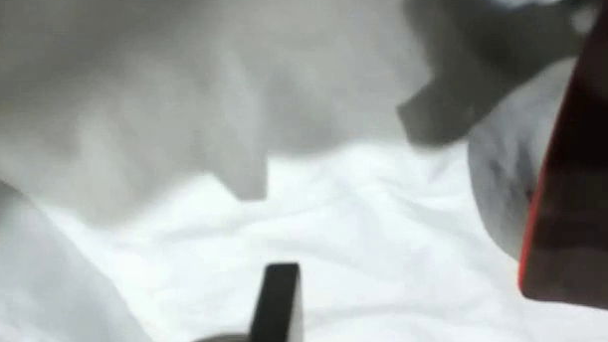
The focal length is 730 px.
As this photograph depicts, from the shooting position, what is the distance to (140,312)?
0.816 ft

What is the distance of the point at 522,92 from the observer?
0.186 meters

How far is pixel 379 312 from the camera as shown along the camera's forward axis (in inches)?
9.89

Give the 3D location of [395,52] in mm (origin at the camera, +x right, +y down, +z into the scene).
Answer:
(22, -29, 178)

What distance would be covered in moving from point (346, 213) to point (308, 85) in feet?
0.156

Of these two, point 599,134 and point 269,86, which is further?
point 269,86

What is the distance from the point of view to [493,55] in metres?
0.178

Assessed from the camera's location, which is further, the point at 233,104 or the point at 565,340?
the point at 565,340

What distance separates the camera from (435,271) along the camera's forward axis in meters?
0.235

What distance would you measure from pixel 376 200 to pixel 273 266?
6.8cm

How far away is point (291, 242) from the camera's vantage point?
0.226m

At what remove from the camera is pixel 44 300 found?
23.1cm

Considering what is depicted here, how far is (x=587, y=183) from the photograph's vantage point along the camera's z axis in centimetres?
16.1

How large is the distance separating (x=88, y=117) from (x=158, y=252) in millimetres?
53

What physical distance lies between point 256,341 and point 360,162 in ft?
0.291

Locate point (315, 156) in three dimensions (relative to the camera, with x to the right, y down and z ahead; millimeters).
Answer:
(4, -4, 202)

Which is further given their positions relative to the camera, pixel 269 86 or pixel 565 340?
pixel 565 340

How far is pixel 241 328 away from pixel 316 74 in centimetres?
11.0

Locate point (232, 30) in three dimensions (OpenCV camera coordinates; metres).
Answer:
(-0.016, -0.033, 0.175)

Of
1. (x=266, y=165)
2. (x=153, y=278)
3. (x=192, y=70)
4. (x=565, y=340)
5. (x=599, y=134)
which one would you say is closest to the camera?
(x=599, y=134)

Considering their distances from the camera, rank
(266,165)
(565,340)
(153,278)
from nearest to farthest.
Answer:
(266,165) < (153,278) < (565,340)

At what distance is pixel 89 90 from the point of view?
0.188m

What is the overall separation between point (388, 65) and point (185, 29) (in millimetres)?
49
